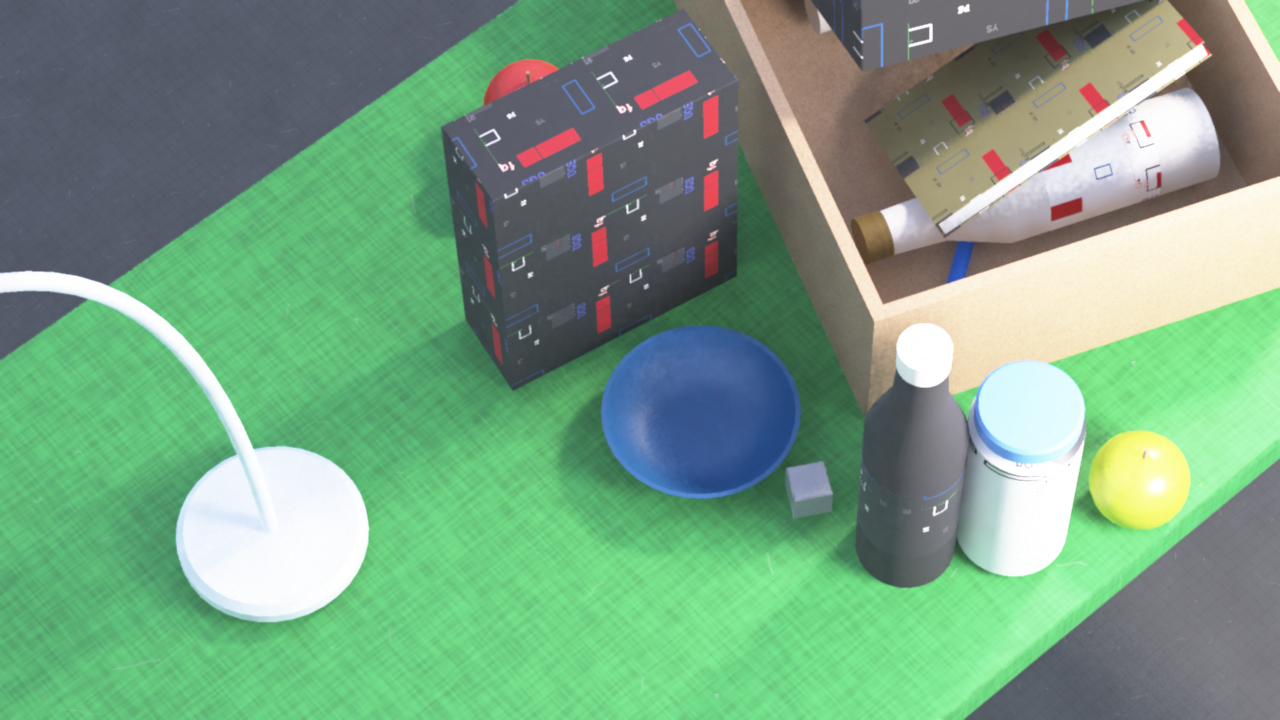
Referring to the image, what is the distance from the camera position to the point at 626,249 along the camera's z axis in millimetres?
2000

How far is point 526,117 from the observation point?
75.07 inches

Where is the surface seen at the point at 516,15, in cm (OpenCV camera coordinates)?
(-8.2, -22.9, 220.9)

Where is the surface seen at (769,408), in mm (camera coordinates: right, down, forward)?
(79, 30, 2041)

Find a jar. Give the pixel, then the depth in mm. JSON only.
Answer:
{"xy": [1021, 467], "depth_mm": 1874}

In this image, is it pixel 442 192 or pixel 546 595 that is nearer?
pixel 546 595

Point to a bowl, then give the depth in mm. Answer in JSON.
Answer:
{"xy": [700, 411], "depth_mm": 2048}

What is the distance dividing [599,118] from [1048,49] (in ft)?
1.107

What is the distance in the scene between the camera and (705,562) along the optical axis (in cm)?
199.9

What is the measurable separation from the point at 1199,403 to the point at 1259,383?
4.1cm

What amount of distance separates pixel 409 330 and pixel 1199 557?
865 millimetres

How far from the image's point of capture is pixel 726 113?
193.9 cm

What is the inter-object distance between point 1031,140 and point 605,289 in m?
0.277

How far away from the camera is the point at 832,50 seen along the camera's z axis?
218.6 centimetres

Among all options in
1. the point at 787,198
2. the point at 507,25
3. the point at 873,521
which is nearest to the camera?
the point at 873,521

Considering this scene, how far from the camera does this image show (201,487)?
2012 millimetres

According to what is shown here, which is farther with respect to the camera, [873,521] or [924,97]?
[924,97]

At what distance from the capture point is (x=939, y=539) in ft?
6.379

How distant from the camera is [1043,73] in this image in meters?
2.073
